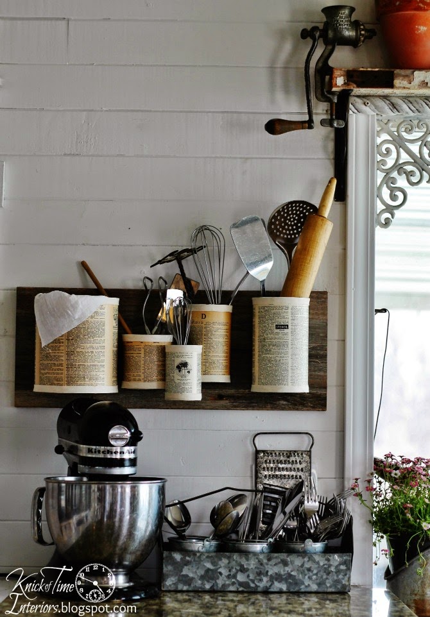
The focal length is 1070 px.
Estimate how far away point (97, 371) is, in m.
2.02
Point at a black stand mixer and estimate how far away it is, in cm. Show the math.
Position in the image: (99, 507)
Edges: (97, 601), (99, 401)
Size in pixels = sqrt((99 - 97)^2 + (601 - 401)^2) = 200 px
Actual size: about 35.5 cm
Distance = focal length * actual size / size in pixels = 1070 * 35.5 / 200 = 189.9 cm
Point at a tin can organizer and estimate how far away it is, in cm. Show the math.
Position in the image: (280, 344)
Edges: (279, 391), (280, 297)
Size in pixels = sqrt((280 - 279)^2 + (391 - 297)^2) = 94 px
Actual size: about 17.8 cm
Distance = focal length * actual size / size in pixels = 1070 * 17.8 / 94 = 202.6 cm
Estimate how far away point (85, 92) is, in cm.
215.9
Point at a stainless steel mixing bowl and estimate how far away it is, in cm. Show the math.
Position in the image: (101, 519)
Edges: (32, 513), (160, 526)
Size in pixels = sqrt((160 - 32)^2 + (526 - 513)^2) = 129 px
Actual size: about 22.7 cm
Distance = focal length * actual size / size in pixels = 1070 * 22.7 / 129 = 188.3 cm
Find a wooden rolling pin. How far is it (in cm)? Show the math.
Position in the image: (310, 248)
Edges: (293, 297), (334, 177)
Size in pixels = sqrt((334 - 293)^2 + (297 - 177)^2) = 127 px
Actual size: about 24.1 cm
Distance = focal length * actual size / size in pixels = 1070 * 24.1 / 127 = 203.0 cm
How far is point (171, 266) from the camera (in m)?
2.14
